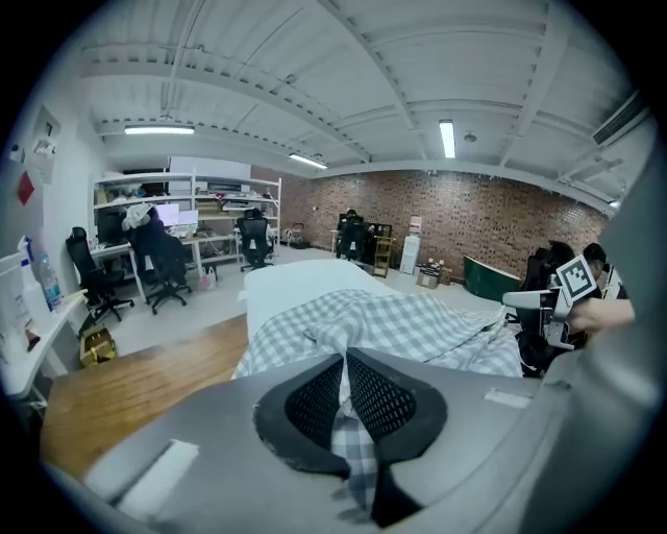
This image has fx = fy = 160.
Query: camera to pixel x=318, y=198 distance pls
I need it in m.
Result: ~4.89m
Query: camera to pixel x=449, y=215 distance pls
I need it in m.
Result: ~2.85m
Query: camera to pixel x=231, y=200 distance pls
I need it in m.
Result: ~2.80m
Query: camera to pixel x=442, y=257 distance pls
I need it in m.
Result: ~3.13m
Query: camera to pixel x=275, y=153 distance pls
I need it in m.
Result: ~3.42m
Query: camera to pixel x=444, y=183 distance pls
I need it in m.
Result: ~2.74m
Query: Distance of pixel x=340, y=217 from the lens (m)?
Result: ~4.09m
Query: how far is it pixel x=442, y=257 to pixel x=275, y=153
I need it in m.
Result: ~4.88m
